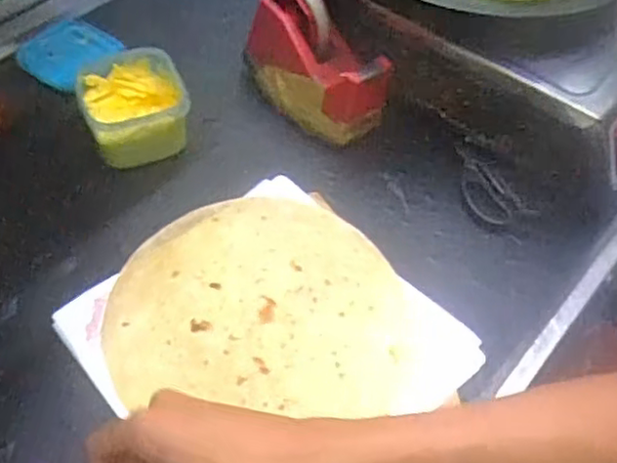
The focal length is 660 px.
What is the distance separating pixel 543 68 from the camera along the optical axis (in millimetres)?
604

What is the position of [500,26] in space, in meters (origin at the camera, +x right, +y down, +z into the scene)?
(0.165, -0.177, 0.582)

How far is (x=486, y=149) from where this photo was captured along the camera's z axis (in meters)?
0.634

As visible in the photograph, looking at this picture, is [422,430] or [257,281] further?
[257,281]

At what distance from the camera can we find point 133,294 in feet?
1.827

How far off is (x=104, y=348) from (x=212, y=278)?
107mm

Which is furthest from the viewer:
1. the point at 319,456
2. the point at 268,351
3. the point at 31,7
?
the point at 31,7

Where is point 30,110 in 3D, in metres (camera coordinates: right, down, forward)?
(-0.288, -0.125, 0.658)

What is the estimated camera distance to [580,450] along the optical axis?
0.396 m

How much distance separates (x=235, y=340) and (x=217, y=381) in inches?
1.48

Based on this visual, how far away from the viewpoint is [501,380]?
544 millimetres

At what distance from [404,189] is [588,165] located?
0.542 ft

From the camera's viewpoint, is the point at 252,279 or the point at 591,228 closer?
the point at 252,279

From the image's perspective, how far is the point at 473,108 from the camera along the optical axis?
2.054 feet

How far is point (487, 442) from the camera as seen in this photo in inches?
15.73

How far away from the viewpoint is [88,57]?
0.746 metres

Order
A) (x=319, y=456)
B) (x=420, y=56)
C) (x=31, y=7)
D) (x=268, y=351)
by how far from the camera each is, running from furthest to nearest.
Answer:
(x=31, y=7) > (x=420, y=56) > (x=268, y=351) > (x=319, y=456)

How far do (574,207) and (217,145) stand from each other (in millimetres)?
342

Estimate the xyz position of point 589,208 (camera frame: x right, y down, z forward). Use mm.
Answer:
(256, -22, 630)

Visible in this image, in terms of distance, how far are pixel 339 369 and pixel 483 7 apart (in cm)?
33.0

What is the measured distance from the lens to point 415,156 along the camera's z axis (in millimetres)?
650

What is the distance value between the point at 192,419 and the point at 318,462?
81 mm

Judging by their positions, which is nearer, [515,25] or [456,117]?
[515,25]
